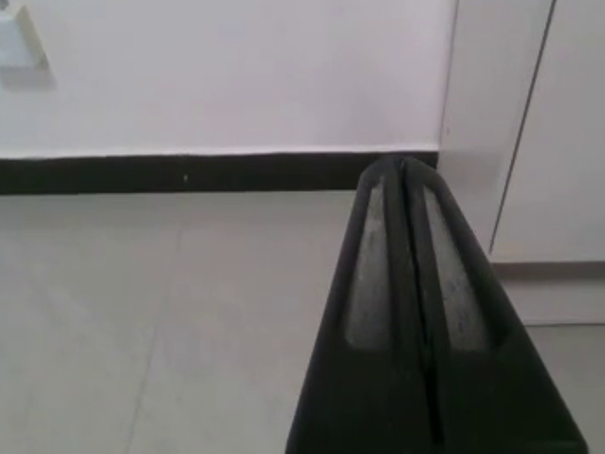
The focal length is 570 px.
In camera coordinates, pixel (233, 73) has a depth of seven hundred ninety-three millimetres.
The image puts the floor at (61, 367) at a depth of seven hundred forty-nine millimetres.
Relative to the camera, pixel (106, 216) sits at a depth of nine hundred one millimetres.
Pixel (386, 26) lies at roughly seven hundred thirty-four millimetres from the camera.
